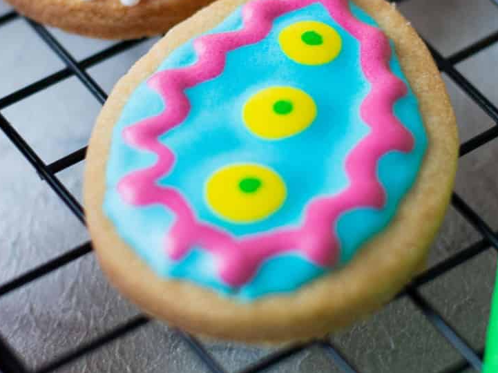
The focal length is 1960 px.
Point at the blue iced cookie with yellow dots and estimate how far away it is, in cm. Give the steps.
Pixel: (273, 164)
Edges: (121, 289), (418, 39)
Size in the image = √((418 - 121)² + (289 - 39)²) = 388 px
True size ≈ 6.2 cm
Distance = focal length × true size / size in the image = 1960 × 6.2 / 388 = 31.3 cm
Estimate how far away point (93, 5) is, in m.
0.347
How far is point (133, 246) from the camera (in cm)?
30.8
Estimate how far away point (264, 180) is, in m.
0.310
